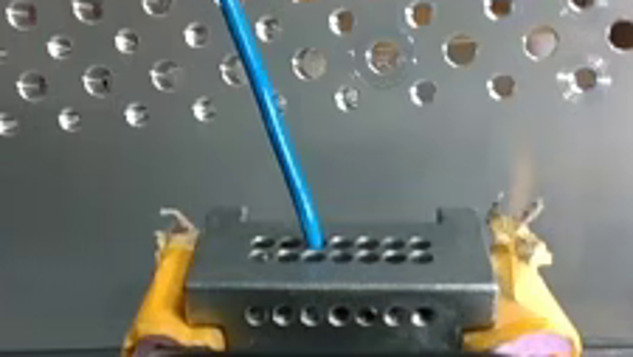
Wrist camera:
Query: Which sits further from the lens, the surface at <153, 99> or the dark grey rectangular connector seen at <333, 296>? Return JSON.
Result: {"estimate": "surface at <153, 99>"}
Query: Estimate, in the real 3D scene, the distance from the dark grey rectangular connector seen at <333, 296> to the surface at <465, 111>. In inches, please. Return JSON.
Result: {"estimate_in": 4.5}
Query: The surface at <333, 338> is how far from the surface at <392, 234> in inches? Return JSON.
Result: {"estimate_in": 0.7}
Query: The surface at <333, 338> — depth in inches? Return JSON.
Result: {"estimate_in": 4.7}
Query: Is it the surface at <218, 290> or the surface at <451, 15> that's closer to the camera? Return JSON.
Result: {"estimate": "surface at <218, 290>"}
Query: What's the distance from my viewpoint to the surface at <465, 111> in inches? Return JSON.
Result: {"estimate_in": 8.6}
